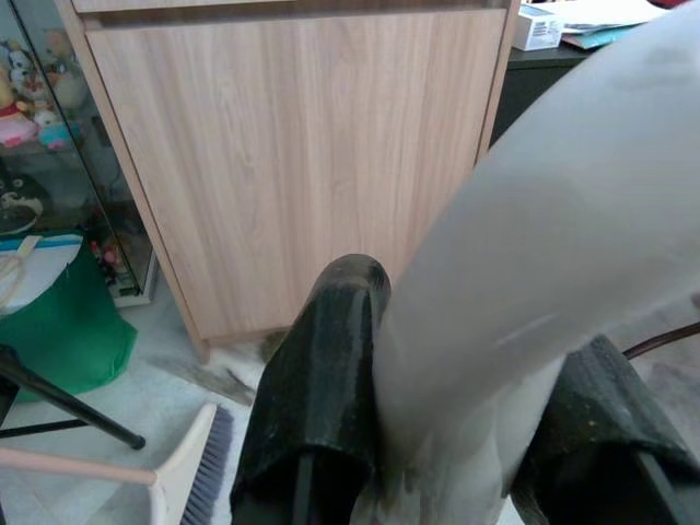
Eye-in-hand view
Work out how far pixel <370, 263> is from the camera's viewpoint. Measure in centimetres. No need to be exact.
10 cm

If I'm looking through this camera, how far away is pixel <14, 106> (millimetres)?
842 mm

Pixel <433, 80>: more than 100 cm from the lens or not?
no

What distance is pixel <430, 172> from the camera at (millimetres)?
745 mm

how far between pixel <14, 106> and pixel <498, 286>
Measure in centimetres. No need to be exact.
106 cm

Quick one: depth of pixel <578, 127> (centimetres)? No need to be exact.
6 cm

